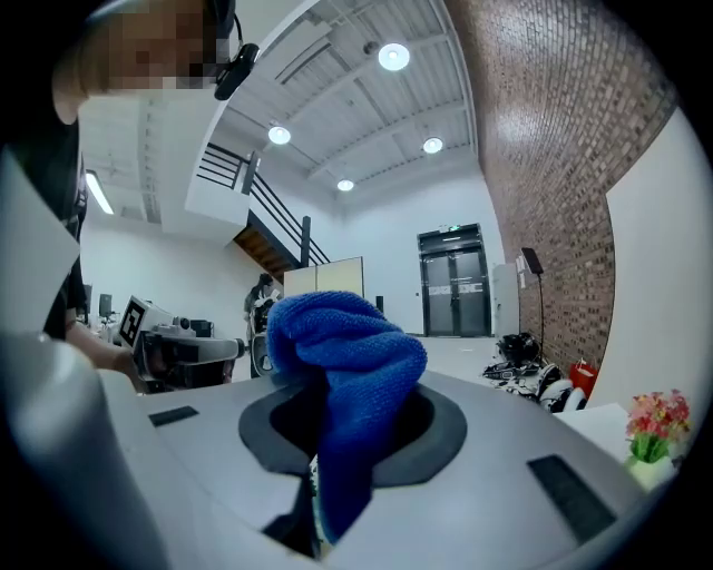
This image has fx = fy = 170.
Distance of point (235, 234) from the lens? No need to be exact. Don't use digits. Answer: two hundred seventy-nine centimetres
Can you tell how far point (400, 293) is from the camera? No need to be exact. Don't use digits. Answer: five hundred sixteen centimetres
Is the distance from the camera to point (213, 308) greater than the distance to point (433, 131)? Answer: no
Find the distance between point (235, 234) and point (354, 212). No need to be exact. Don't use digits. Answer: four hundred fifty-eight centimetres
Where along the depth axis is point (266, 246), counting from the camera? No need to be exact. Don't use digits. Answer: three hundred thirty-three centimetres
